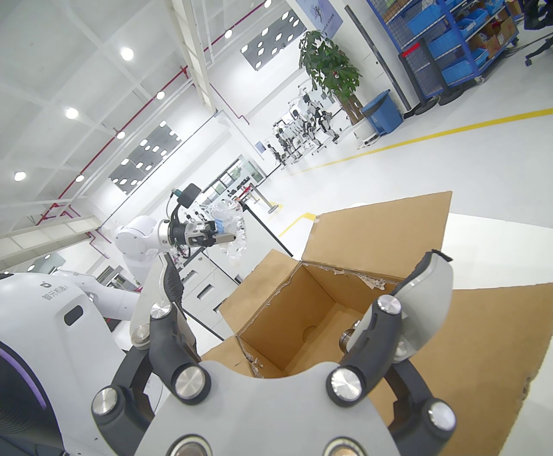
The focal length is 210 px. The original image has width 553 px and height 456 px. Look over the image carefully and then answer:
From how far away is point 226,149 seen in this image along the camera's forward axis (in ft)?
19.074

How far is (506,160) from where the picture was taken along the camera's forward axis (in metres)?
1.311

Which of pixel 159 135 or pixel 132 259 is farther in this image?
pixel 159 135

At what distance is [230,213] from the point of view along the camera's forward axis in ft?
1.647

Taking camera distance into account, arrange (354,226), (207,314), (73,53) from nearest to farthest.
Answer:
(354,226)
(207,314)
(73,53)

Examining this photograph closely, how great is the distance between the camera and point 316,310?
0.535 metres

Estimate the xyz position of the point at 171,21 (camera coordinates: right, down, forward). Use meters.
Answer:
(-2.110, -4.070, 3.863)

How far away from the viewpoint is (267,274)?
0.559 m

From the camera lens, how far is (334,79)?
2.761 metres

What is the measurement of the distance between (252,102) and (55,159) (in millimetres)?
4784

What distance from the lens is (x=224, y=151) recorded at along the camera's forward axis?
580.9cm

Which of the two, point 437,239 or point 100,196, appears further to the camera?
point 100,196

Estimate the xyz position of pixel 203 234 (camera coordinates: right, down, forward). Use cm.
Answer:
(-18.2, 2.0, 52.1)

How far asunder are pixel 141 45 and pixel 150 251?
5.481 metres

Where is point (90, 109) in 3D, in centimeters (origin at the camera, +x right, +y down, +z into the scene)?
(-385.3, -243.4, 407.1)

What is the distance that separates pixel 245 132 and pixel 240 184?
147.3cm

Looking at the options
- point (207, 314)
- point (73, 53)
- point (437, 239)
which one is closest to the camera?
point (437, 239)

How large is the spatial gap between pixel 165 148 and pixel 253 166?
8.017 feet

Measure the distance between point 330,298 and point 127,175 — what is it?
6.799m

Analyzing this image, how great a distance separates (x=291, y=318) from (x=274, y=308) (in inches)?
2.19

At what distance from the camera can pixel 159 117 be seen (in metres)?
5.465

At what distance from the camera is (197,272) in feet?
3.587

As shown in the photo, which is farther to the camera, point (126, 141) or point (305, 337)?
point (126, 141)
